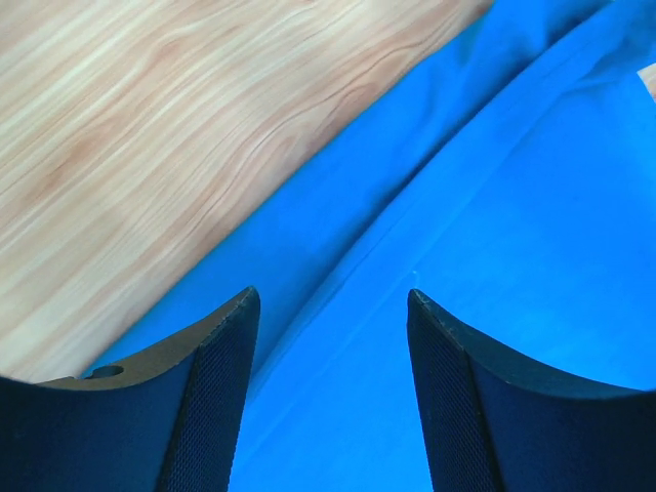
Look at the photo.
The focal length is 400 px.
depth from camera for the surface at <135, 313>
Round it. 19 cm
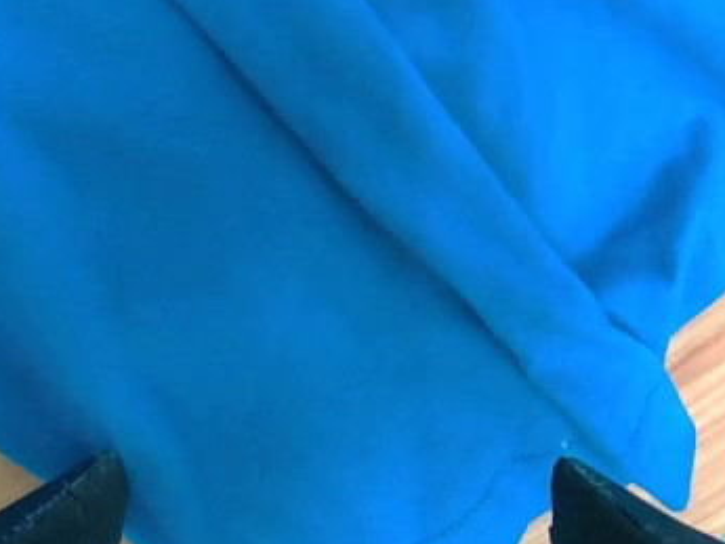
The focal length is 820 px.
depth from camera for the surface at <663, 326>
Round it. 19 cm
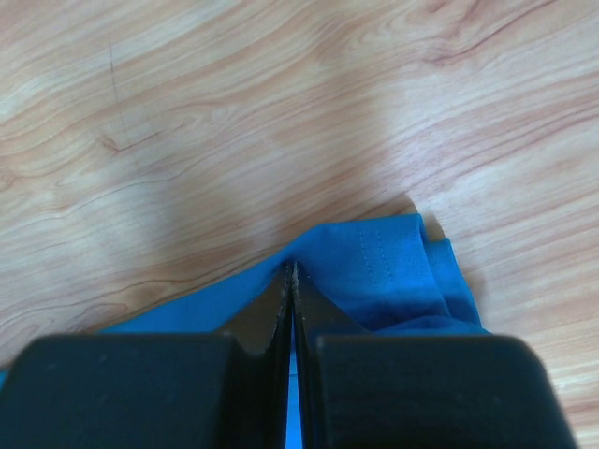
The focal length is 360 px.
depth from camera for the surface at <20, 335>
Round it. 19 cm
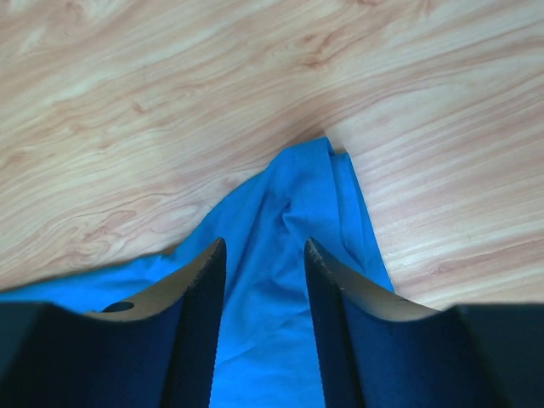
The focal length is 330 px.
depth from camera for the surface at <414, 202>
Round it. 22 cm
